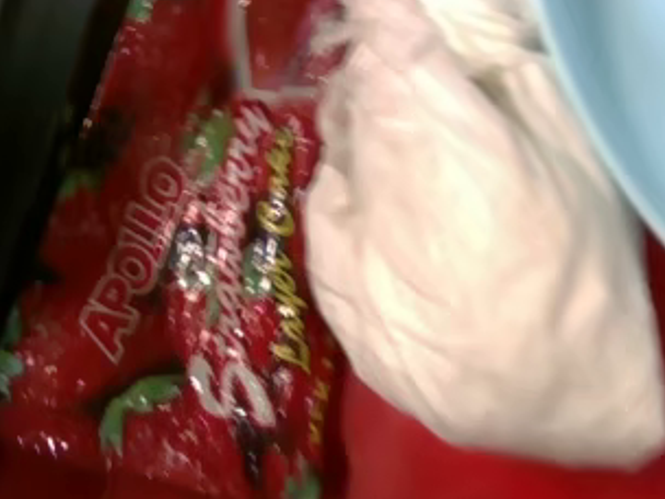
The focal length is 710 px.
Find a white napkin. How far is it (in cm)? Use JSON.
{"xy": [475, 259], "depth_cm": 7.8}
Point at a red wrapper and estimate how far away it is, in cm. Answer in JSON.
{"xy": [165, 370], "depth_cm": 9.9}
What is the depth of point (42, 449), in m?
0.100
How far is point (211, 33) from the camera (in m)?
0.103
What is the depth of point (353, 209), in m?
0.086
